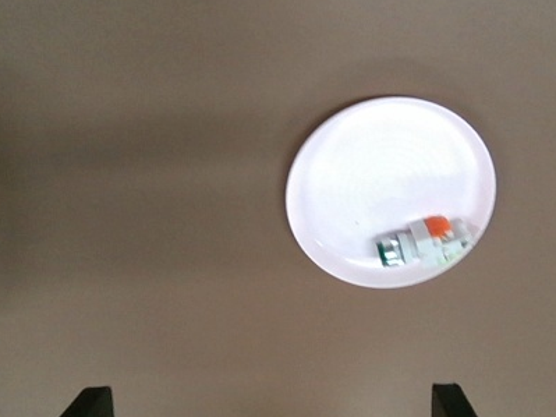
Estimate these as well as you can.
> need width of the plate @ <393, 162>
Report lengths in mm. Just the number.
188
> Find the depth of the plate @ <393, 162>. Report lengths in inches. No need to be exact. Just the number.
19
